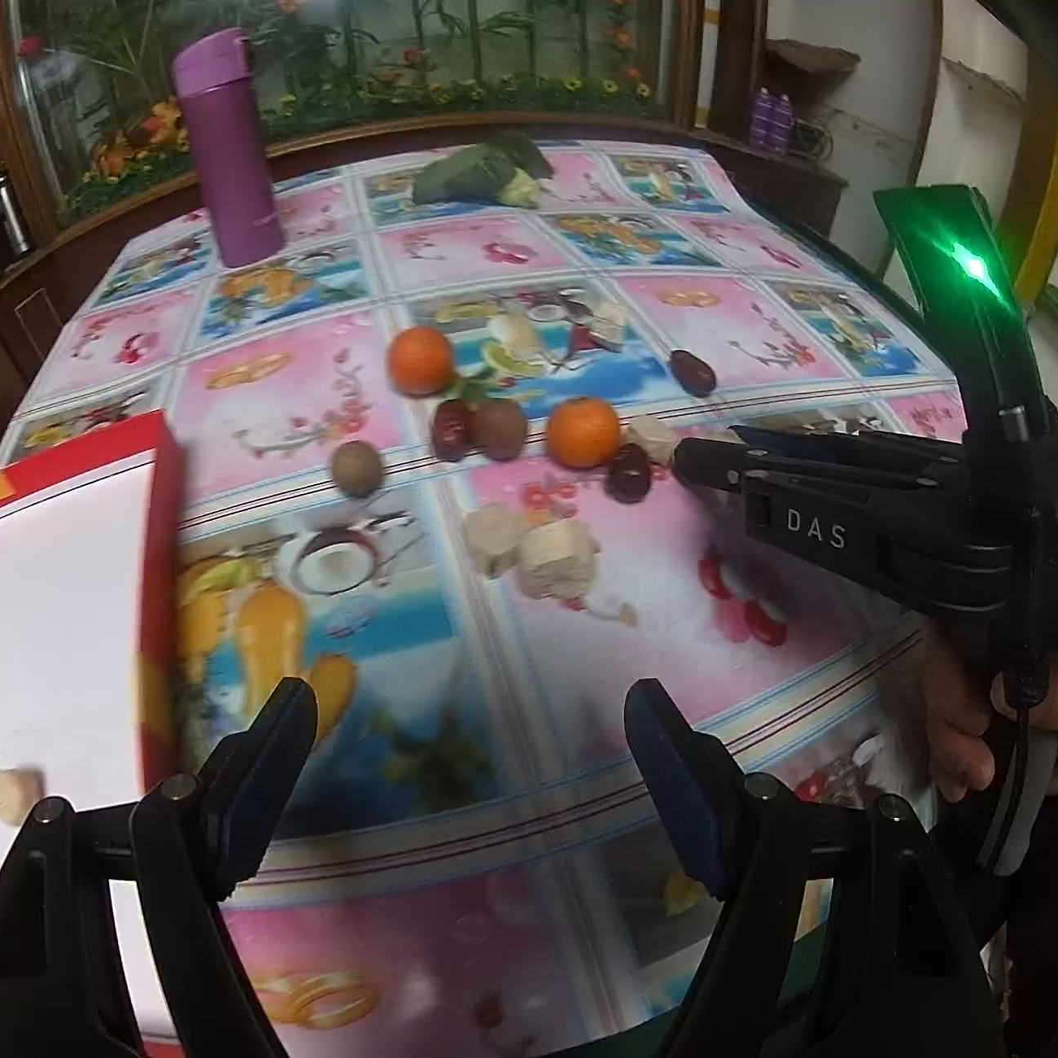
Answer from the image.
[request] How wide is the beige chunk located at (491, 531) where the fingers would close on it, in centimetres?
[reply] 2.4 cm
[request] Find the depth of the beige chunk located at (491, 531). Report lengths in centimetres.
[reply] 17.6 cm
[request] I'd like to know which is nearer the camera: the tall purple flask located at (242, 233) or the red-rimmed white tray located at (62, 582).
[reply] The red-rimmed white tray
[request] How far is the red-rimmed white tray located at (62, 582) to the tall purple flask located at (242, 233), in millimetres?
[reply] 330 mm
